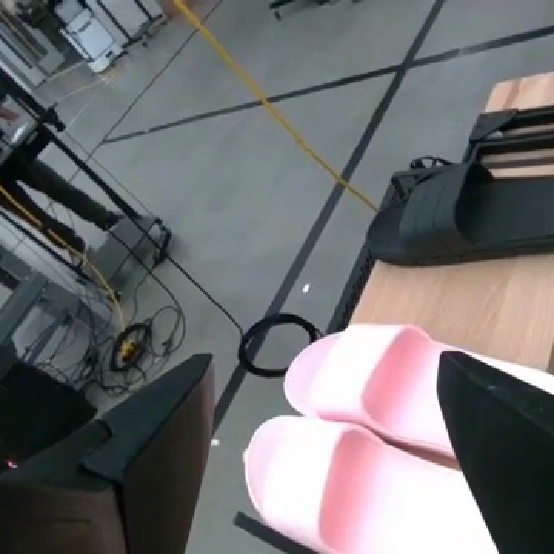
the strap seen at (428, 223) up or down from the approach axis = down
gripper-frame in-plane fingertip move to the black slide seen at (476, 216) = right by 7 inches, then down by 2 inches
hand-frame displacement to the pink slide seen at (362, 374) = right by 2 inches, then down by 6 inches, then forward by 10 inches
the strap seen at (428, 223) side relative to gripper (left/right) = right
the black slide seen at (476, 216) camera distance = 20 inches
